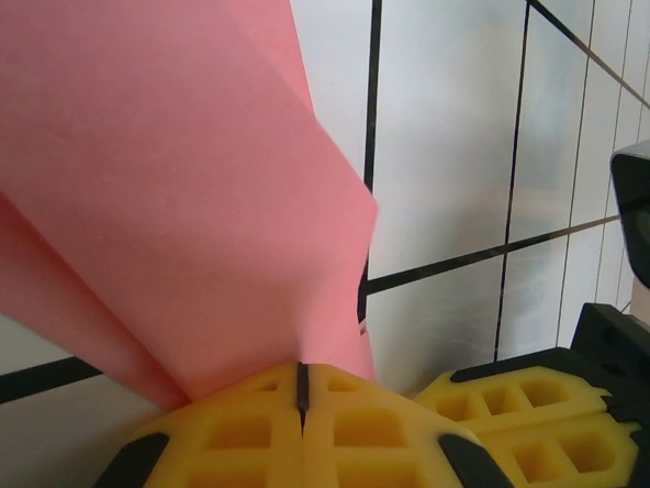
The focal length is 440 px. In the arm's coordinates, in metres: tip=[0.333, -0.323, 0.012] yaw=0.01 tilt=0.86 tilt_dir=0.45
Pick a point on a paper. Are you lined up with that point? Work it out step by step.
Paper: at (167, 180)
Spot straight below the gripper: (290, 379)
Gap right in the picture ≈ -0.030 m
Gap up in the picture ≈ 0.044 m
Picture right, in the arm's axes = (cos(yaw), sin(yaw)) = (cos(0.01), sin(0.01)) = (1.000, 0.010)
Picture up, in the arm's axes = (-sin(yaw), cos(yaw)) = (-0.010, 1.000)
Move = gap right * picture right + gap up * picture up = -0.030 * (1.000, 0.010) + 0.044 * (-0.010, 1.000) = (-0.030, 0.044) m
New position = tip + move = (0.333, -0.323) + (-0.030, 0.044) = (0.303, -0.279) m
Length of the move = sqrt((-0.030)^2 + 0.044^2) = 0.053 m
Lined up (within 0.02 m)? 0.053 >= 0.02, so no
